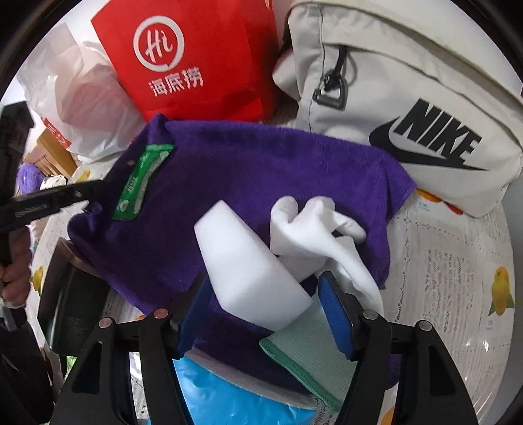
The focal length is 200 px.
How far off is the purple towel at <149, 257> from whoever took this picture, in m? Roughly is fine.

0.18 meters

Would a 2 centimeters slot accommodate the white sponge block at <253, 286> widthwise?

no

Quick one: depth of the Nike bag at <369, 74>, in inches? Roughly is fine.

5 inches

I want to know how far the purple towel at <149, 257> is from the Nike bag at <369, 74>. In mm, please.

270 millimeters

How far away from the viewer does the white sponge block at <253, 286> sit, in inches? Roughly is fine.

4 inches

